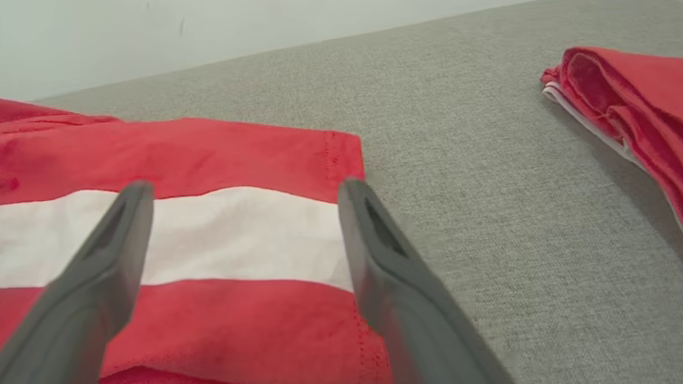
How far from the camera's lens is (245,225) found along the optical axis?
176 millimetres

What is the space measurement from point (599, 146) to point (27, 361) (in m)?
0.257

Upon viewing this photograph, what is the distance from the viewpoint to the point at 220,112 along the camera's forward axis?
31.7 centimetres

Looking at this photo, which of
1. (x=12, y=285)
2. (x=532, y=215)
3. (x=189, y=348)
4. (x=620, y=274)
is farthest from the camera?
(x=532, y=215)

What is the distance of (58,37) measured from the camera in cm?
53.6

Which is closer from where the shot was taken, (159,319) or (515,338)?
(159,319)

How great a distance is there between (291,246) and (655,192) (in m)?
0.161

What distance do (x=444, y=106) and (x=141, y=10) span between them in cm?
42.9

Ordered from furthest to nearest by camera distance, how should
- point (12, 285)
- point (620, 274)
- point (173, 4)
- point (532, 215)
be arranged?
point (173, 4) → point (532, 215) → point (620, 274) → point (12, 285)

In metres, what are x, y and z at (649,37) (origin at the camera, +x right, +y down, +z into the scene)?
(0.216, -0.110, 0.358)

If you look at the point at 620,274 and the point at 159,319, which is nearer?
the point at 159,319

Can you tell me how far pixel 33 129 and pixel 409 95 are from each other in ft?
0.723

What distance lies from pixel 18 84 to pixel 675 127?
68.0 centimetres

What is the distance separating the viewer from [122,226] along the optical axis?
0.088 m

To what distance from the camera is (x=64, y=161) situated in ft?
0.608

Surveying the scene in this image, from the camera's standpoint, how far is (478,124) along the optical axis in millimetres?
272

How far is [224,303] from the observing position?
156 mm

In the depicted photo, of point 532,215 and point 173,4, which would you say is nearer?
point 532,215

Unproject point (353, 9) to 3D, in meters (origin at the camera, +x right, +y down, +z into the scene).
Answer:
(0.014, -0.226, 0.577)

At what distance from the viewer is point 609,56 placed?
0.234 metres

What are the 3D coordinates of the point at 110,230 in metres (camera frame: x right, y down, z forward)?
(-0.046, 0.008, 0.087)

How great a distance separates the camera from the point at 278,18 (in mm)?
569

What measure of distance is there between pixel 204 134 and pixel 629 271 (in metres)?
0.185
